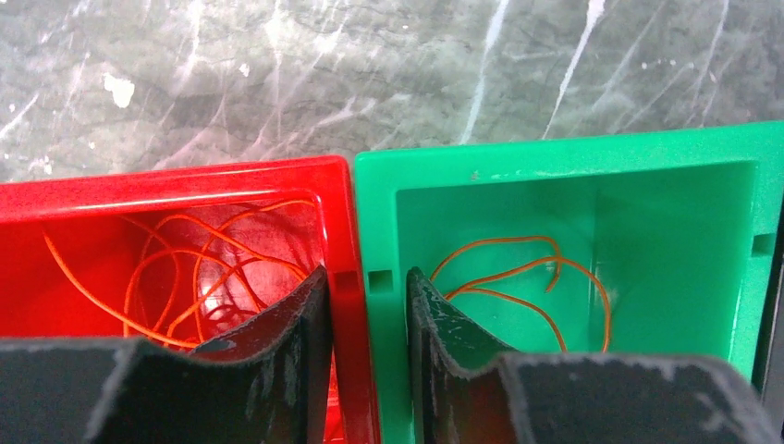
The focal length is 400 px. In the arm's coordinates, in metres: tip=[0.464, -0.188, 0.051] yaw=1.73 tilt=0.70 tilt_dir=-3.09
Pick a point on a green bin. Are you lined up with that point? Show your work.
Green bin: pixel (655, 203)
Where the gripper would land if it went straight down: (374, 271)
Gap right in the picture ≈ 0.107 m
Gap up in the picture ≈ 0.026 m
Picture right, in the arm's axes = (cos(yaw), sin(yaw)) = (cos(1.73), sin(1.73)) = (-0.159, 0.987)
Picture up, in the arm's axes = (-sin(yaw), cos(yaw)) = (-0.987, -0.159)
Move = gap right × picture right + gap up × picture up = 0.107 × (-0.159, 0.987) + 0.026 × (-0.987, -0.159) = (-0.043, 0.101) m
Goal = tip + move = (0.464, -0.188) + (-0.043, 0.101) = (0.421, -0.087) m
Distance to move = √((-0.043)² + 0.101²) = 0.110 m
Lined up (within 0.02 m)? 0.110 ≥ 0.02, so no
